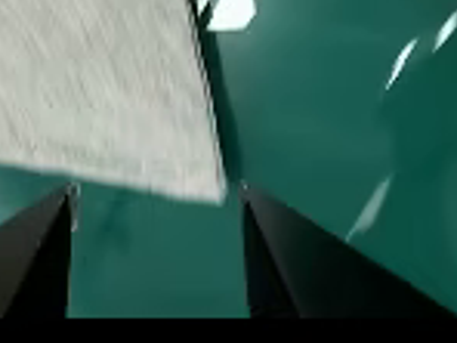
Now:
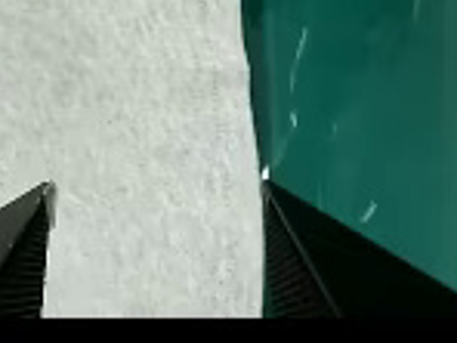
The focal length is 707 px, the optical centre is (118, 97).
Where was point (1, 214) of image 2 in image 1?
on the gripper
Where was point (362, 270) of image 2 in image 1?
on the gripper
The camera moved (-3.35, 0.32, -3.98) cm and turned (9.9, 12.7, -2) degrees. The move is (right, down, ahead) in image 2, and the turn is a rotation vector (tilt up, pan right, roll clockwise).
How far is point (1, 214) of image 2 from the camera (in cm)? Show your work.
Match in image 1: it moves with the camera, so can't triangulate
Depth ≈ 14.5 cm
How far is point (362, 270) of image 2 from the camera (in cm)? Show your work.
Match in image 1: it moves with the camera, so can't triangulate
Depth ≈ 12.2 cm
